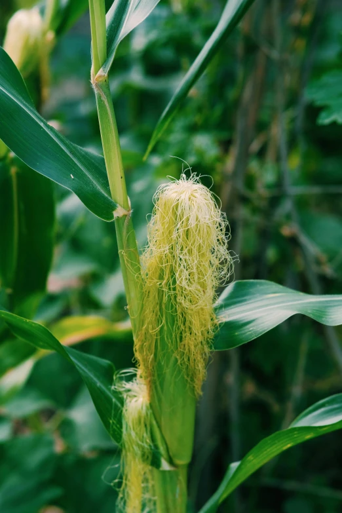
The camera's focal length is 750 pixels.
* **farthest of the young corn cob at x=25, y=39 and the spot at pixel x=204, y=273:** the young corn cob at x=25, y=39
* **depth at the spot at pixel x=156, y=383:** 636 millimetres
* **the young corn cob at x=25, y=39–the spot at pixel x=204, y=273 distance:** 395 millimetres
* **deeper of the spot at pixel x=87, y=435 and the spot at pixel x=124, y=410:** the spot at pixel x=87, y=435
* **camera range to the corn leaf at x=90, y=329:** 926 millimetres
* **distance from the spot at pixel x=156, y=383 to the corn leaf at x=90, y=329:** 303 millimetres
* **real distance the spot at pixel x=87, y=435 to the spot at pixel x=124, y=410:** 378 millimetres
